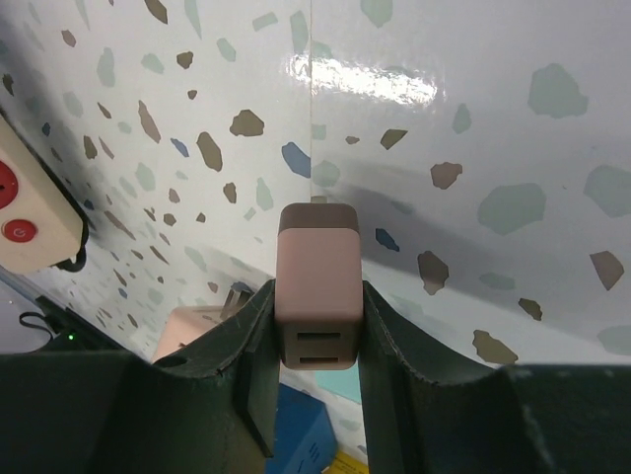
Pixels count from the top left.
> Lateral shift needed to align the end effector with the red outlet seen at 7,178 in centimetres? Use a full sentence.
The left/right gap between the gripper fingers and the red outlet seen at 7,178 measures 17.4 centimetres left.
> Give me the depth of the red outlet seen at 7,178. In centimetres, please. Use a full sentence.
The estimated depth of the red outlet seen at 7,178 from the camera is 21.2 centimetres.
